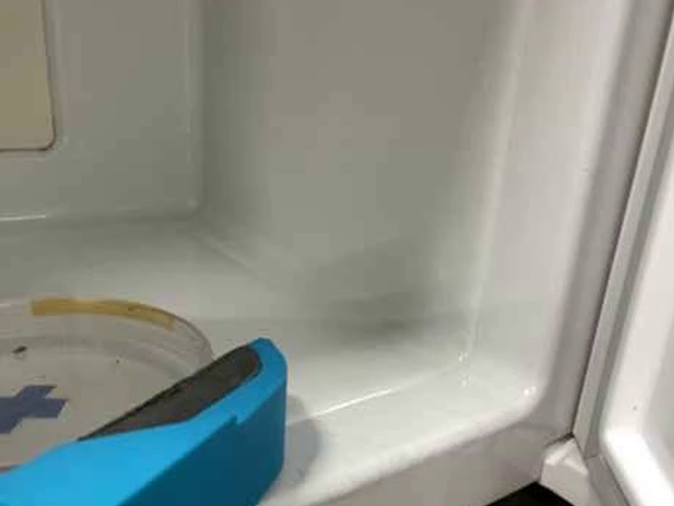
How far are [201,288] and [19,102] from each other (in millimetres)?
134

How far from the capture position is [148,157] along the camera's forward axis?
0.371 meters

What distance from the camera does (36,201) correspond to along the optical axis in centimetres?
34.9

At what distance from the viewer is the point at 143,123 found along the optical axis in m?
0.365

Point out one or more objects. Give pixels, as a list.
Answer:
- petri dish [109,366]

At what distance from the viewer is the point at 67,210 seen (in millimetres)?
359

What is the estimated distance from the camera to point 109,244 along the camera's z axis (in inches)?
13.22

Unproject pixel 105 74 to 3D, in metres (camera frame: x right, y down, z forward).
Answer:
(-0.119, -0.092, 0.349)

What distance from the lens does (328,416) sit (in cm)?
19.9

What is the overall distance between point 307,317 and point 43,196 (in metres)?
0.172

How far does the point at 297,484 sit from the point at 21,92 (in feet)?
0.834

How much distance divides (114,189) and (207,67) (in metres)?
0.084

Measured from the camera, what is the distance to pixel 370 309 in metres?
0.274

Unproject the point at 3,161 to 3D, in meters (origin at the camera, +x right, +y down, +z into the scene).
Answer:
(-0.166, -0.045, 0.335)

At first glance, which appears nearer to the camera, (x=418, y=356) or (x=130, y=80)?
(x=418, y=356)

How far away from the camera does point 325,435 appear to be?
0.619 ft

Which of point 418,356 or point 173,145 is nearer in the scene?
point 418,356
